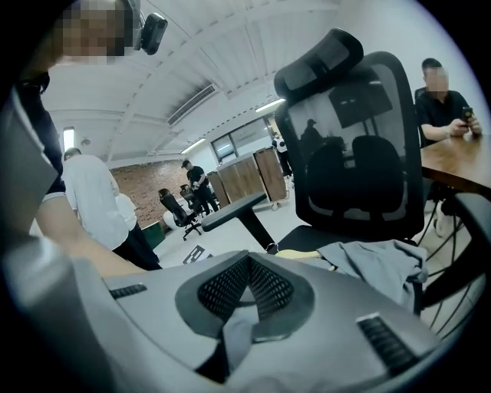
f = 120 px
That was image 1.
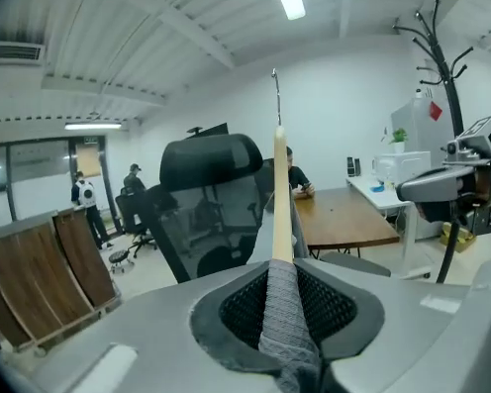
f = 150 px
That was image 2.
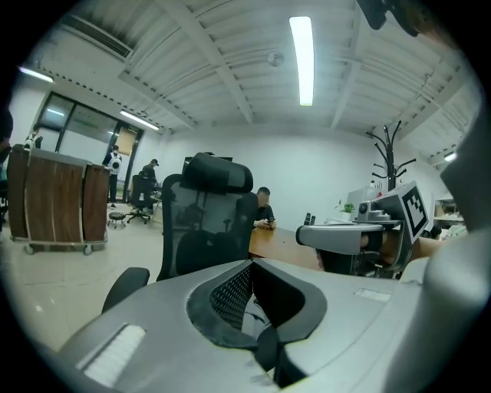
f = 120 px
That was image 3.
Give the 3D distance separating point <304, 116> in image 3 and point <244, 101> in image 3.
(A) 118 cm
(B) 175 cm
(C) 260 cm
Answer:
A
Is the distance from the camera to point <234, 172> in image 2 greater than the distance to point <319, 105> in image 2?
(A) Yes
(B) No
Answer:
B
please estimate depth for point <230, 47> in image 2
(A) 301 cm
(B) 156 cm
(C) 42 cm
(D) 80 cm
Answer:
B
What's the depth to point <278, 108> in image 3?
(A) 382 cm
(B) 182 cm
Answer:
B
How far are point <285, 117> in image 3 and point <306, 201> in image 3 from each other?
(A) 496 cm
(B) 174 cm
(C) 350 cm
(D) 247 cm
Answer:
B
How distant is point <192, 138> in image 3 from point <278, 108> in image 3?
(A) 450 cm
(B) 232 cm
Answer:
B
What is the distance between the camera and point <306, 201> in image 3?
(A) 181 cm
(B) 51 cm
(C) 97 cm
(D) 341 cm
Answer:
A
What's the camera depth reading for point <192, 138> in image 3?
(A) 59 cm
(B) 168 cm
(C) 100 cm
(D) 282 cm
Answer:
D
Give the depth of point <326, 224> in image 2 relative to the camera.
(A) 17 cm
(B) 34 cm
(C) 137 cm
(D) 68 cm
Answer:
D
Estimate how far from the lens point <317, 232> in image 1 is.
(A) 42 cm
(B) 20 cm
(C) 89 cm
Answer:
A
